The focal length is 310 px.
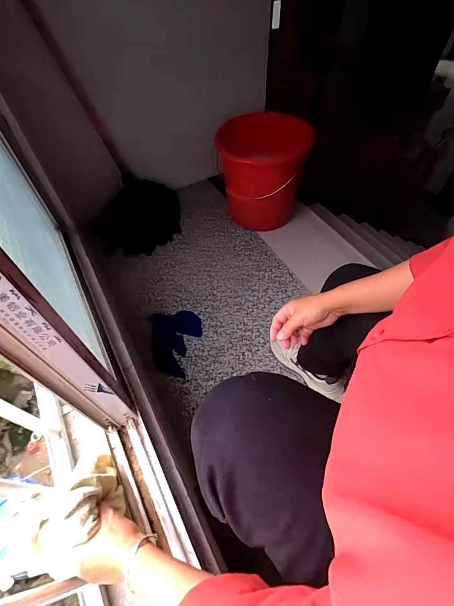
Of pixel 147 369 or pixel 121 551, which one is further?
pixel 147 369

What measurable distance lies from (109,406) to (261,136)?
43.90 inches

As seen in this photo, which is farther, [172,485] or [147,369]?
[147,369]

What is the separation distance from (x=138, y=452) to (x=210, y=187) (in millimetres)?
1331

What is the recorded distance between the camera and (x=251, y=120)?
3.803 ft

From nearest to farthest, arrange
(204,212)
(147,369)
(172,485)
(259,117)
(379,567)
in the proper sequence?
(379,567) → (172,485) → (147,369) → (259,117) → (204,212)

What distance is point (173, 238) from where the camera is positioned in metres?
1.37

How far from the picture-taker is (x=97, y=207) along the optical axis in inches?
52.17

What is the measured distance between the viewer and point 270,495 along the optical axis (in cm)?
29.2

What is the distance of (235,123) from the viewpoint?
3.776ft

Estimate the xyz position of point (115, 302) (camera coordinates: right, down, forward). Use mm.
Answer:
(-396, -1, 1115)

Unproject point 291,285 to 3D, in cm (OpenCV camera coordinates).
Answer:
(24.5, -6.6, 118.6)

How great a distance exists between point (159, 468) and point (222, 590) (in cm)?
26.2

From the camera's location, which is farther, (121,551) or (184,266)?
(184,266)

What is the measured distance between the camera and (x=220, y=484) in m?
0.30

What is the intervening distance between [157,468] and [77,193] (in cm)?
112.6

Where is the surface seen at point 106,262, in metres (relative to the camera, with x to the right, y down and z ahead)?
(-0.485, -0.164, 1.266)

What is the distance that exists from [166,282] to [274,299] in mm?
420

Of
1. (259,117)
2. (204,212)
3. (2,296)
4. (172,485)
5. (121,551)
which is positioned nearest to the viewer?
(2,296)

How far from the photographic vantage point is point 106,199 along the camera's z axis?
134.7cm

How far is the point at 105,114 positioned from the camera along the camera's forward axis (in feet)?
3.81

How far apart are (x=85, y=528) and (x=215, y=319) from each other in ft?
2.50

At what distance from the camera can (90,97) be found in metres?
1.06
